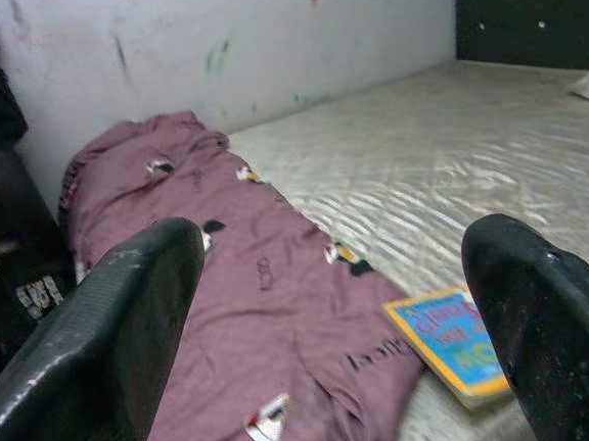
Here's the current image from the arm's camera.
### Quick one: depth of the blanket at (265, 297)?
0.684 m

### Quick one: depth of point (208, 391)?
0.550 m

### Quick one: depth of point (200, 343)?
0.627 m

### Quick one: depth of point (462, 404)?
0.475 m

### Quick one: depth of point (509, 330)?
0.081 m

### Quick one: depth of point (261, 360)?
0.573 m

